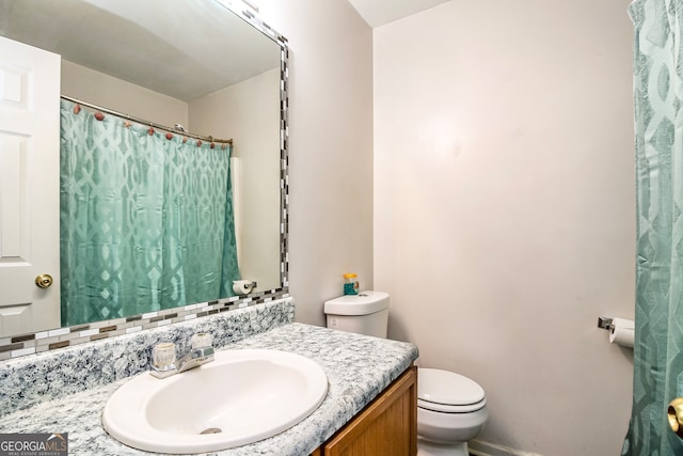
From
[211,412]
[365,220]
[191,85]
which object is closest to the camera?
[211,412]

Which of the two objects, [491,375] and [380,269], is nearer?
[491,375]

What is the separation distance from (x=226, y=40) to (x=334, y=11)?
78 centimetres

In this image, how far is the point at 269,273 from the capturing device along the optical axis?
1186mm

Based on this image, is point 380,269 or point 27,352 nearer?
point 27,352

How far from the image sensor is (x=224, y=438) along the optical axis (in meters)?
0.50

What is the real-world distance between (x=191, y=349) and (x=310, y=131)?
3.25ft

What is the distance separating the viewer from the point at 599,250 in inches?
54.9

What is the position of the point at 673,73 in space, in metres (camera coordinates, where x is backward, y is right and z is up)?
(-0.74, 0.78, 0.36)

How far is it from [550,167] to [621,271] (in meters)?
0.53

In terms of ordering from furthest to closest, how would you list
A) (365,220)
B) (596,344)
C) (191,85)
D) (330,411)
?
(365,220), (596,344), (191,85), (330,411)

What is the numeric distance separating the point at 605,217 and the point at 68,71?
191 centimetres

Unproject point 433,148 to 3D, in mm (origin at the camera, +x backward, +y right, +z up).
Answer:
(-1765, 512, 438)

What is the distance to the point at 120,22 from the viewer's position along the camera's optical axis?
0.81 m

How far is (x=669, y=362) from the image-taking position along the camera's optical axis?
688mm

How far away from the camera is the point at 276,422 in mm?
545

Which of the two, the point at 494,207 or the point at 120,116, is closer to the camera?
the point at 120,116

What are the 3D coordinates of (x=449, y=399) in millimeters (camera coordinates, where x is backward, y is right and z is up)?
(-1290, 439, -697)

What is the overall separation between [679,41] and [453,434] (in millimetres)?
1387

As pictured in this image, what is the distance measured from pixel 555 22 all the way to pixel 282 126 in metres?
1.37

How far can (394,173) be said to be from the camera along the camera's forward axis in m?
1.89

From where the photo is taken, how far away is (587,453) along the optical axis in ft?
4.59

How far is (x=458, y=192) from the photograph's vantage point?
1693mm
